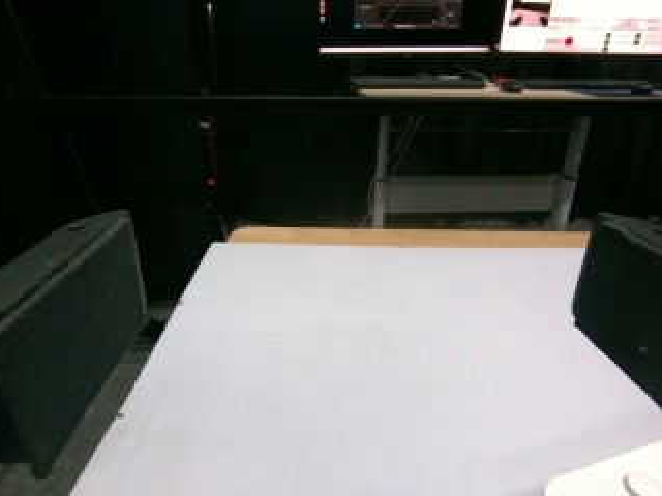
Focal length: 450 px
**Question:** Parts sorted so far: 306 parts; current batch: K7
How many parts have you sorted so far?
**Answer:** 306 parts

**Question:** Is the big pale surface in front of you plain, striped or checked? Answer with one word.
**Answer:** Plain

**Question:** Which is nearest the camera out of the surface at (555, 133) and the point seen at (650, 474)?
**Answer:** The point seen at (650, 474)

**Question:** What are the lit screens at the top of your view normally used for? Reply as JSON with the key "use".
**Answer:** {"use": "showing images and information from a computer"}

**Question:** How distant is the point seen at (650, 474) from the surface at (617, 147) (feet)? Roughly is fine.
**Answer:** 9 ft

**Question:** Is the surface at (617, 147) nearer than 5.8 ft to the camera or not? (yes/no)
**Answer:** No

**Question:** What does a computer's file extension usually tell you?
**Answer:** It usually tells you what type of file it is.

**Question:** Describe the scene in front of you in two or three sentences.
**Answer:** A pale, mostly empty work surface lies ahead of me, with a dark block-like shape on each side and part of a white object at the bottom right. Behind it is another desk with lit screens above it. The rest of the background is very dark.

